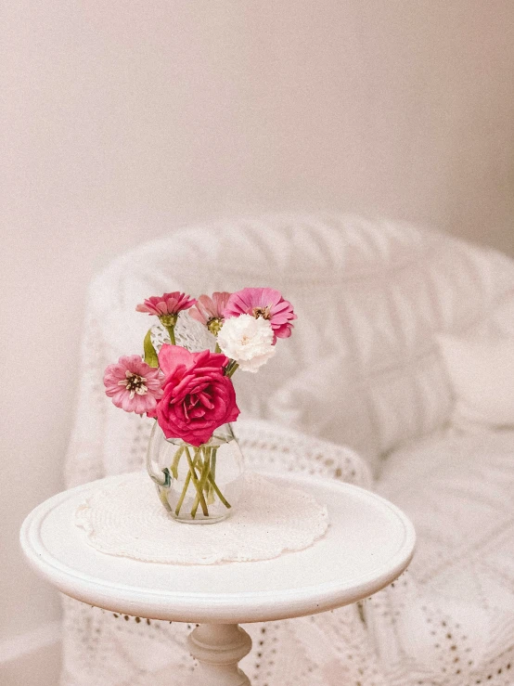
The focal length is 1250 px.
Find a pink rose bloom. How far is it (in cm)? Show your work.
Position in the image: (194, 394)
Edges: (187, 350), (199, 445)
Size in the image = √((199 - 187)² + (445 - 350)²) = 96 px
Real size ≈ 9.2 cm
Depth = focal length · real size / size in the image = 1250 · 9.2 / 96 = 119.8 cm
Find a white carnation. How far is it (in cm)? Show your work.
Position in the image: (247, 341)
Edges: (224, 322), (268, 358)
Size in the image = √((268 - 224)² + (358 - 322)²) = 57 px
Real size ≈ 5.6 cm
Depth = focal length · real size / size in the image = 1250 · 5.6 / 57 = 122.8 cm
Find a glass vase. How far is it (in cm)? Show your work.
Position in the image: (197, 475)
Edges: (147, 450), (239, 497)
Size in the image = √((239 - 147)² + (497 - 450)²) = 103 px
Real size ≈ 10.5 cm
Depth = focal length · real size / size in the image = 1250 · 10.5 / 103 = 127.4 cm
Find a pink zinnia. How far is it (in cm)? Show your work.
Position in the image: (263, 308)
Edges: (230, 296), (295, 318)
Size in the image = √((295 - 230)² + (318 - 296)²) = 69 px
Real size ≈ 6.9 cm
Depth = focal length · real size / size in the image = 1250 · 6.9 / 69 = 125.0 cm
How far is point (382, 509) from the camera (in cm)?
138.6
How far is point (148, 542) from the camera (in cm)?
124.1
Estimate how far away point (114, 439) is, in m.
1.673
